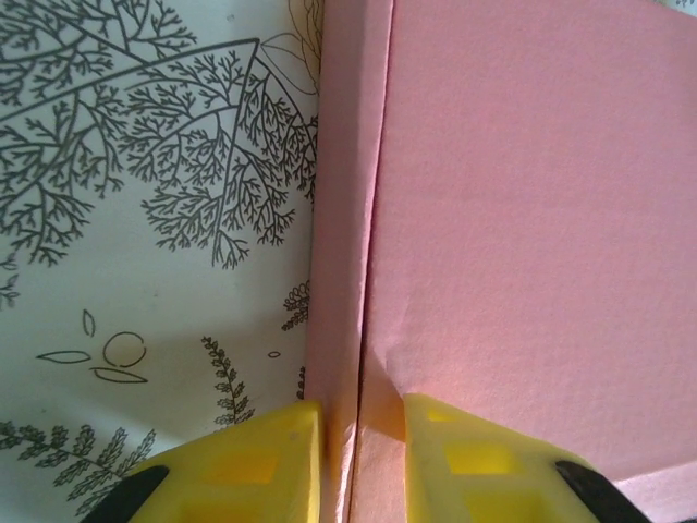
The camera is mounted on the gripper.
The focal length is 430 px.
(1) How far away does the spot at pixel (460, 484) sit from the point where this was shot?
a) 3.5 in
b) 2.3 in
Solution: b
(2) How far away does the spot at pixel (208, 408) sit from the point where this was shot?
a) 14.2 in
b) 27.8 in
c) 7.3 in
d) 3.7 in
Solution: d
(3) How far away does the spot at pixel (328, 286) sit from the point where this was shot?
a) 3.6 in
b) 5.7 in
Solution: a
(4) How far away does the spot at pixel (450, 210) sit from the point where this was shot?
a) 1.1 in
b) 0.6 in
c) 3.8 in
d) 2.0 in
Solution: c
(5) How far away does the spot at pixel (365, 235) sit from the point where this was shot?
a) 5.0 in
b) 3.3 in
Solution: b
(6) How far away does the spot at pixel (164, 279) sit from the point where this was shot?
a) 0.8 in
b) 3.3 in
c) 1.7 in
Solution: b
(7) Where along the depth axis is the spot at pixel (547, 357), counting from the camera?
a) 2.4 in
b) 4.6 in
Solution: b
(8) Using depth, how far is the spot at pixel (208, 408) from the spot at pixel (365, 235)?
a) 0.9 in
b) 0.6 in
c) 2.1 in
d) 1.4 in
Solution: c
